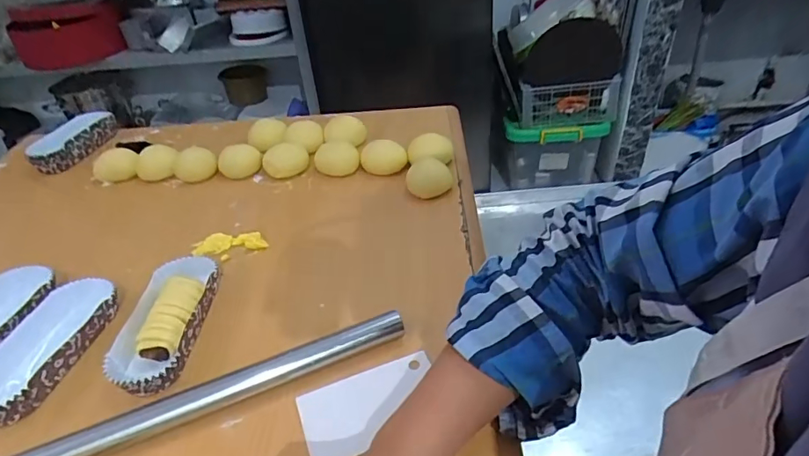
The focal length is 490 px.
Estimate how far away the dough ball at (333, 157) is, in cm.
66.9
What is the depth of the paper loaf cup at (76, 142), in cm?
76.1
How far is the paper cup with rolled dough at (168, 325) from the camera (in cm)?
44.7
